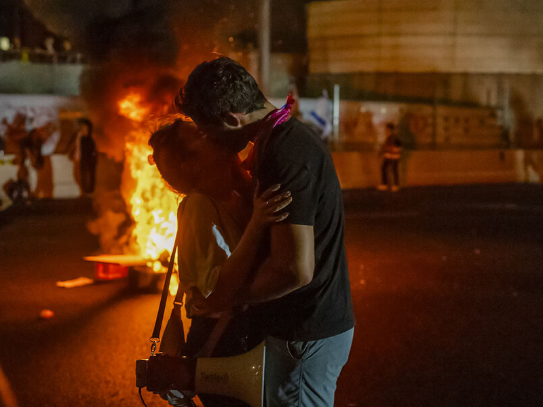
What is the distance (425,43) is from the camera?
3098cm

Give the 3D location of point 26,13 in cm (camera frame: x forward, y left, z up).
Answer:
(3900, 1476, 1145)

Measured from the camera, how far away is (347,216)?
40.8ft

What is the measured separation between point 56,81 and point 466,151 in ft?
58.5

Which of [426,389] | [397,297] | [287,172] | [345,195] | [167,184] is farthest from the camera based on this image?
[345,195]

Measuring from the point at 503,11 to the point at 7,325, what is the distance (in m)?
30.7

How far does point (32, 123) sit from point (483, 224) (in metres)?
14.4

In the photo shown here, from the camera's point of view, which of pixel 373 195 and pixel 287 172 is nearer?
pixel 287 172

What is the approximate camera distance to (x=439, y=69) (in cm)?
3083

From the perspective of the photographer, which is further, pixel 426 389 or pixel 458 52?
pixel 458 52

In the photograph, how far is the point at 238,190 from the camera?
87.2 inches

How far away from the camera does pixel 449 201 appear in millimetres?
15031

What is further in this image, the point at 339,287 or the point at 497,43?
the point at 497,43

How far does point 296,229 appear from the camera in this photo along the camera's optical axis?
1.95m

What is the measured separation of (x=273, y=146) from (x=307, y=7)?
109 ft

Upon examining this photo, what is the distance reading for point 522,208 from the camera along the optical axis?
13.8 m

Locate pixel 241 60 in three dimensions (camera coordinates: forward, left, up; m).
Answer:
(15.54, 0.73, 3.45)

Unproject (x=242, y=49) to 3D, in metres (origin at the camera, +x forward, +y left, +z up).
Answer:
(24.81, 1.11, 5.93)

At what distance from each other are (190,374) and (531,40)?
1301 inches

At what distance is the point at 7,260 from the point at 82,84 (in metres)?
2.52

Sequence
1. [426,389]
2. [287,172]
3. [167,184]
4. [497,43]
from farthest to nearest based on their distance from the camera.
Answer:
[497,43], [426,389], [167,184], [287,172]

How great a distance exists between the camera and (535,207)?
1404 centimetres

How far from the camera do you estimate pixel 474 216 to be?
499 inches
